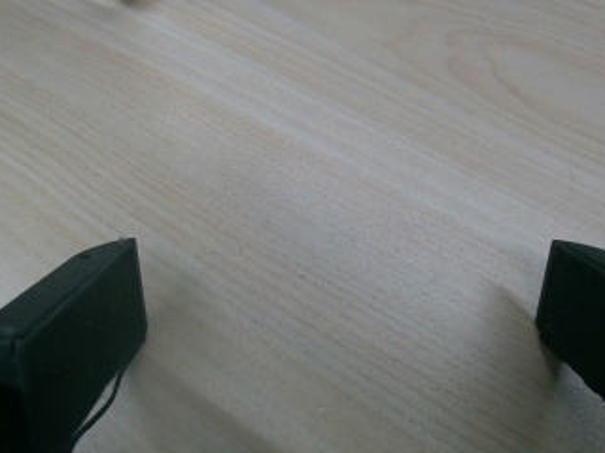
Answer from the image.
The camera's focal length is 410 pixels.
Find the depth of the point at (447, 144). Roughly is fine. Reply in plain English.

The camera sees the point at (447, 144) at a depth of 12 centimetres.

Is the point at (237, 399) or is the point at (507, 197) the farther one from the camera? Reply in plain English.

Of the point at (237, 399) and the point at (507, 197), the camera is farther from the point at (507, 197).

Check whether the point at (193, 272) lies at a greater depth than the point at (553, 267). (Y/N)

Y

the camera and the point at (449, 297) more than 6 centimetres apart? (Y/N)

Y

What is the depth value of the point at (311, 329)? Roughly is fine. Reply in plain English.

The distance between the lens and the point at (311, 329) is 10 centimetres.

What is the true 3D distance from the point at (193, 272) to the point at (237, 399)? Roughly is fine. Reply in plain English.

A string stretched from the point at (193, 272) to the point at (237, 399) would measure 3 centimetres.

